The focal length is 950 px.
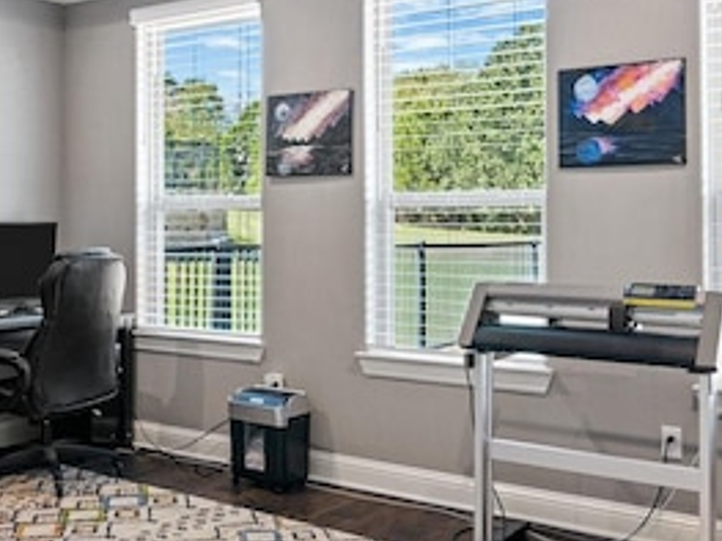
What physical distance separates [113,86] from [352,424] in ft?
7.71

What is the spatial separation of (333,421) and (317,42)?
179cm

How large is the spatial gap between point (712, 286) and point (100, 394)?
2.79m

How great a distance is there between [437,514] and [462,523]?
144 millimetres

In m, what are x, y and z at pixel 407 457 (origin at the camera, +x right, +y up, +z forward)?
(0.21, -0.82, 4.26)

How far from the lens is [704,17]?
348 centimetres

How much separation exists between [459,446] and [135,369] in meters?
2.01

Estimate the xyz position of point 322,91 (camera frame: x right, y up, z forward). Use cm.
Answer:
(-18, 85, 444)

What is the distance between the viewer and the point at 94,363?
448 centimetres

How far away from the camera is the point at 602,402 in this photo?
373 cm

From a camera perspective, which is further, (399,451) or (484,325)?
(399,451)

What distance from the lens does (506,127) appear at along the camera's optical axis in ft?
13.1

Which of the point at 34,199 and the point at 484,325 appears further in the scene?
the point at 34,199

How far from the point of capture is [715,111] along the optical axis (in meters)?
3.48

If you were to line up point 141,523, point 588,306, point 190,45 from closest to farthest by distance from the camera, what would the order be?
point 588,306 → point 141,523 → point 190,45

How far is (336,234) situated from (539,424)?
4.19 ft

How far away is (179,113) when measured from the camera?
5.09 m

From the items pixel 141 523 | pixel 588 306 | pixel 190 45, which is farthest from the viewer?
pixel 190 45

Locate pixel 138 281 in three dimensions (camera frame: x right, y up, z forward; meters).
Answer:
(-1.23, -0.06, 5.24)

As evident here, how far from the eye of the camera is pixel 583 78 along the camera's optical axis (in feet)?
12.2

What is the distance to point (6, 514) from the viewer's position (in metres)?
3.99

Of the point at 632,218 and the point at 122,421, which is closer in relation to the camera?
the point at 632,218

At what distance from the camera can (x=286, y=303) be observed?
4.62 meters
